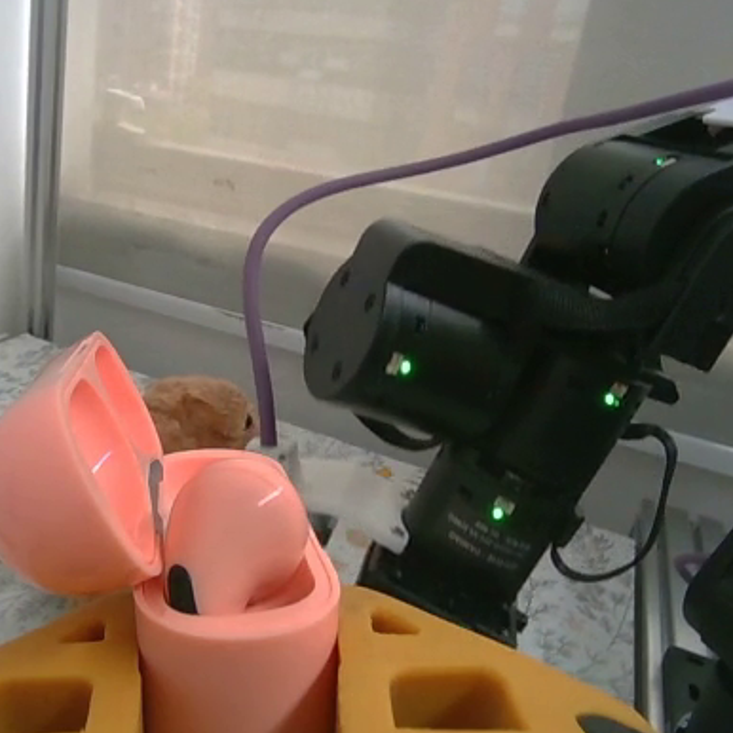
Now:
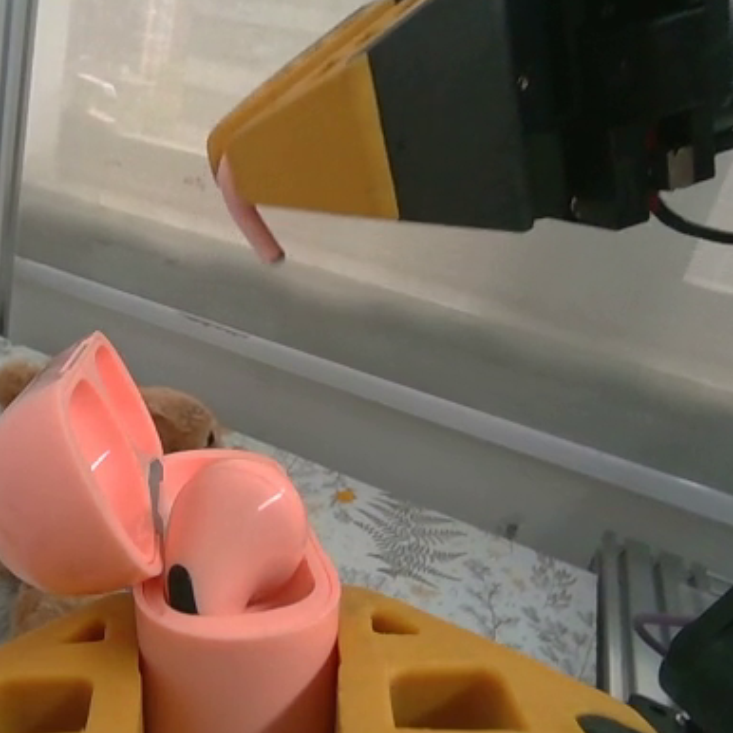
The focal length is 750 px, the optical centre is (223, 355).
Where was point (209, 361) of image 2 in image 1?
[247, 355]
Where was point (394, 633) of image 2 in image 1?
on the gripper
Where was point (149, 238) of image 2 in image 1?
[182, 239]
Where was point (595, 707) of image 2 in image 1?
on the gripper
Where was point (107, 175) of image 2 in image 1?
[140, 182]
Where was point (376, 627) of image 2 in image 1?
on the gripper
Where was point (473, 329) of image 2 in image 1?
hidden
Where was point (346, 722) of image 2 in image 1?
on the gripper
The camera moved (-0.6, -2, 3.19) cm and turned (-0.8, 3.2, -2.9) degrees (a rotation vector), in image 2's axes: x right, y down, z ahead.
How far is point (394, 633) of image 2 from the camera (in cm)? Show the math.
Match in image 1: it moves with the camera, so can't triangulate
Depth ≈ 8.1 cm
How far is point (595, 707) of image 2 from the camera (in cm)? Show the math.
Match in image 1: it moves with the camera, so can't triangulate
Depth ≈ 6.7 cm
